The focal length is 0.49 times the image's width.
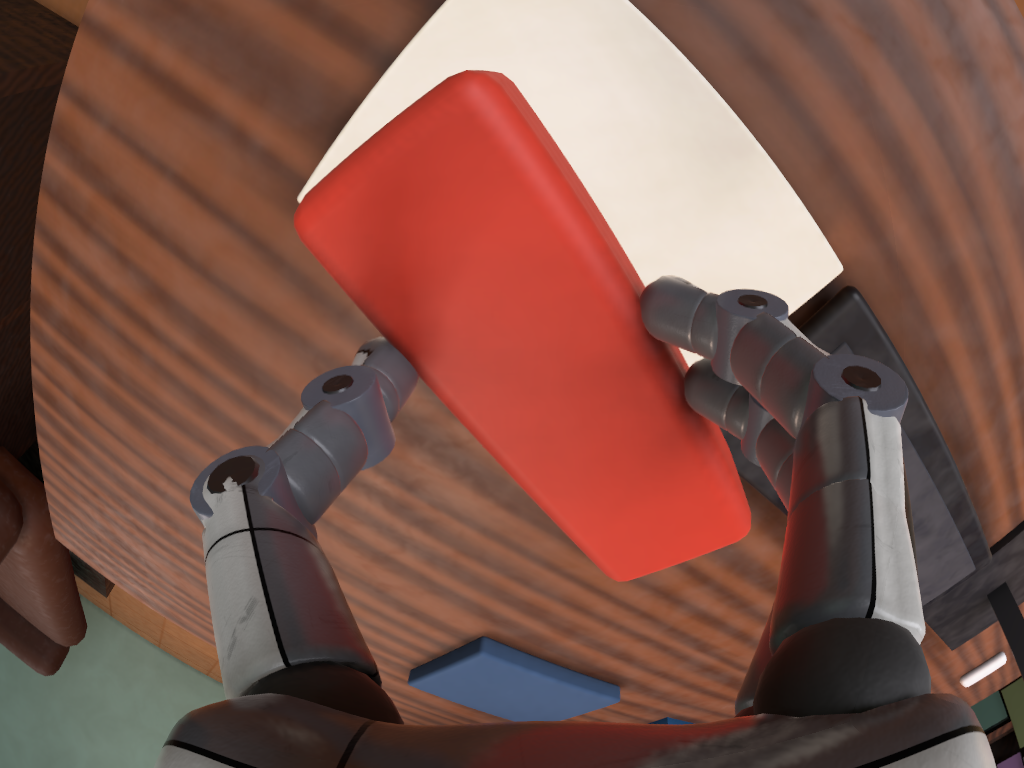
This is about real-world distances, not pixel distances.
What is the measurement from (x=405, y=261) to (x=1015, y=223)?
1.475 feet

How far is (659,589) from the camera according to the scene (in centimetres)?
49.6

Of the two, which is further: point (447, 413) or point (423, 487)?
point (423, 487)

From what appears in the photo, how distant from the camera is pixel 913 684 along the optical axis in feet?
0.093

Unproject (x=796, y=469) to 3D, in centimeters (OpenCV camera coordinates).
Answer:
(4.1, 1.2, 6.3)

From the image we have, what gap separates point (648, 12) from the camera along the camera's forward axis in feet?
0.708

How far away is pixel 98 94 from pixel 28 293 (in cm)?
140.2

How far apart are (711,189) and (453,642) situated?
2.001 feet

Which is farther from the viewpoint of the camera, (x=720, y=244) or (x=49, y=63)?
(x=49, y=63)

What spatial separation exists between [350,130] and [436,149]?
0.179 meters

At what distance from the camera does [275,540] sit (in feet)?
0.224

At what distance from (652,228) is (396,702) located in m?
0.918

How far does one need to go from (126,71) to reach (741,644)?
35.42 inches

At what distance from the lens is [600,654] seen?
1.950ft

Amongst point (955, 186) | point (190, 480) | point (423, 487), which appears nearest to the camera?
point (955, 186)

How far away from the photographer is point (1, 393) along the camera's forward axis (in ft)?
3.476

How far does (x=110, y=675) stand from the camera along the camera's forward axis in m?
2.702

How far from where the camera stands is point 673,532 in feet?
0.508

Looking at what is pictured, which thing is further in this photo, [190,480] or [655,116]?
[190,480]

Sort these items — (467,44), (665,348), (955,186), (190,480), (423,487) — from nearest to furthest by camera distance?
(665,348) < (467,44) < (955,186) < (423,487) < (190,480)

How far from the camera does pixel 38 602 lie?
4.494ft

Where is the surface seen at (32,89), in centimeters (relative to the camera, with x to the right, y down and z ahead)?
(-107.9, -66.3, 60.4)

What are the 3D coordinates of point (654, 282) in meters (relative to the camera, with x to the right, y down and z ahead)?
(0.034, -0.024, 0.113)
